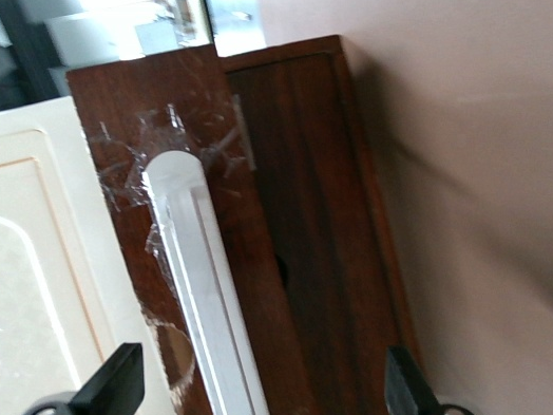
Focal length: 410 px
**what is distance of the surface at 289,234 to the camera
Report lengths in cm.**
34.0 cm

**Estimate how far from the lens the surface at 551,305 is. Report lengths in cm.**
19.5 cm

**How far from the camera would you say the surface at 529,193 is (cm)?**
18.8 cm

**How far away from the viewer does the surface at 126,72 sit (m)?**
0.219 m

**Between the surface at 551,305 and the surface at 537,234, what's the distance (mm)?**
37 mm

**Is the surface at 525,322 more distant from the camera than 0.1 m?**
Yes

